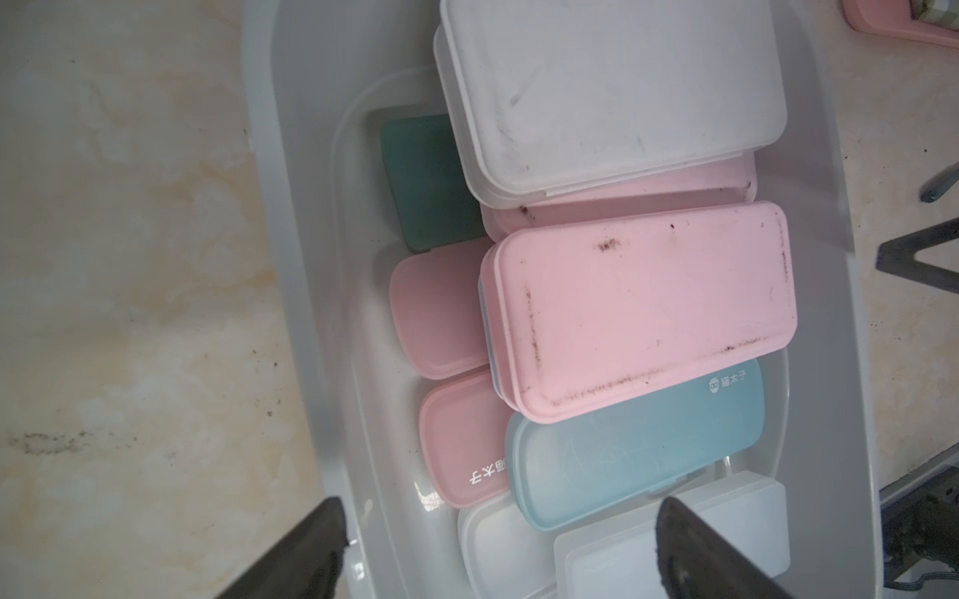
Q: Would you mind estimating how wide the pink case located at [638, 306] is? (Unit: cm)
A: Somewhere near 8.6cm.
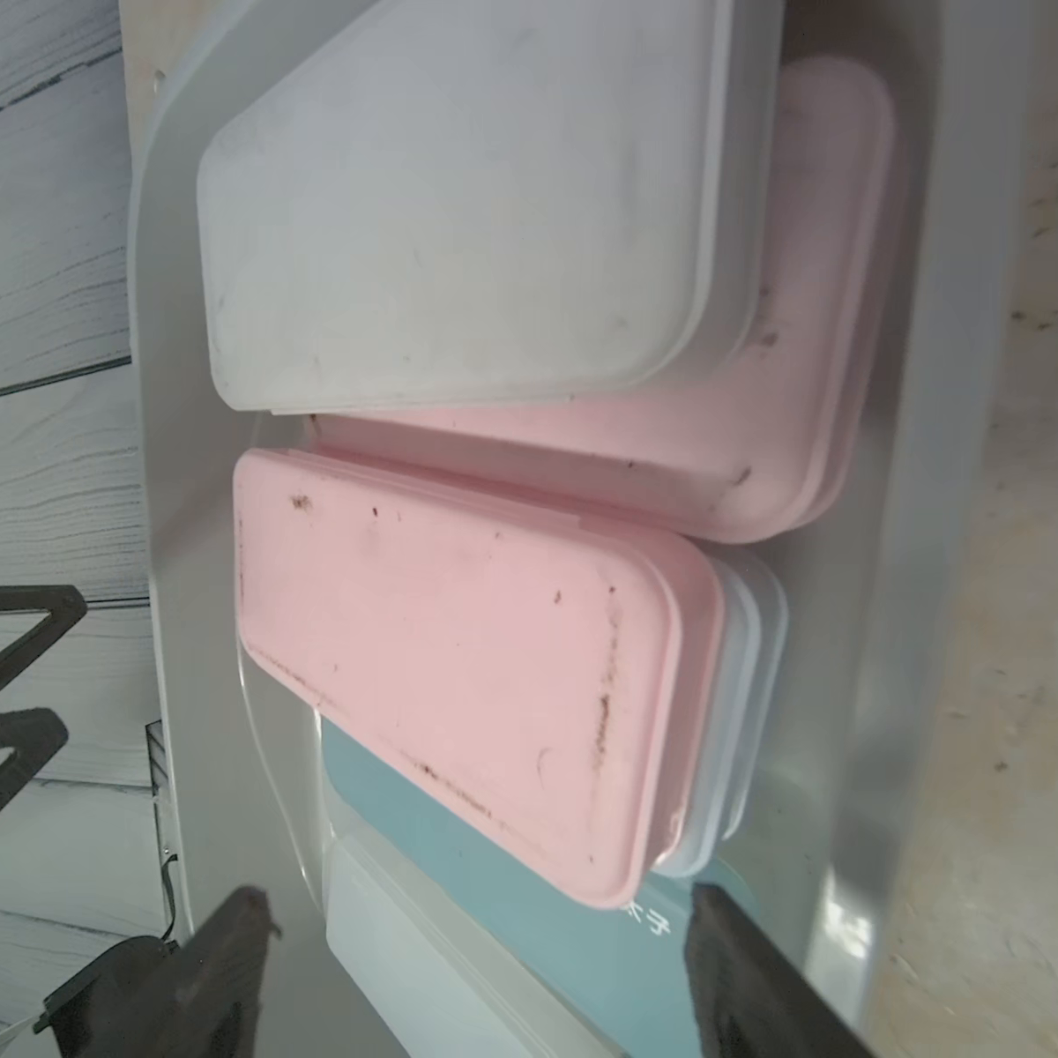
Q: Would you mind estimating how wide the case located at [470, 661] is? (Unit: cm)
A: Somewhere near 9.1cm.
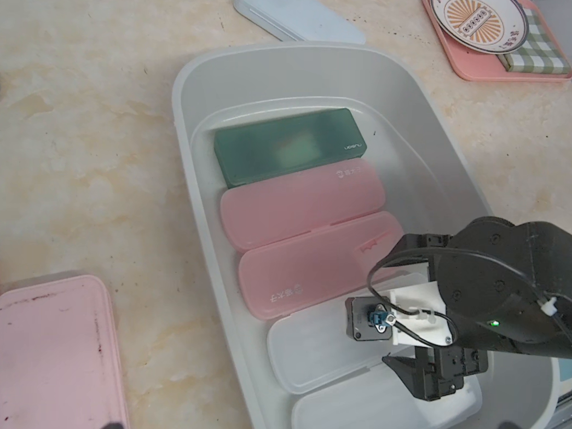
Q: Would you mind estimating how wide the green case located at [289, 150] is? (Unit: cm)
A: Somewhere near 7.2cm.
